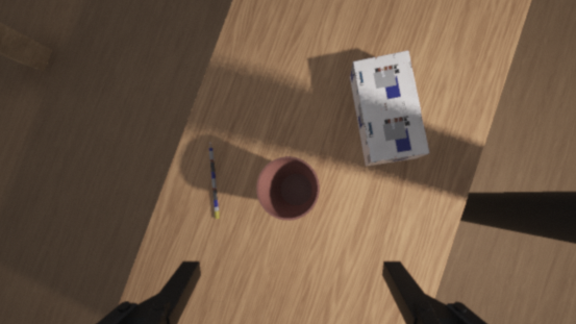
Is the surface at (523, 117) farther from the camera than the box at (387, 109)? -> Yes.
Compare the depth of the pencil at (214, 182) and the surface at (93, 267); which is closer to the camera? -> The pencil at (214, 182).
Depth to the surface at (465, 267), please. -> 112.2 centimeters.
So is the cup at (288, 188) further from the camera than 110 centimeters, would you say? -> No.
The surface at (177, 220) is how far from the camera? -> 49.7 centimeters.
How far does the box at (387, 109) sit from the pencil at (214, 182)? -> 32.7 centimeters.
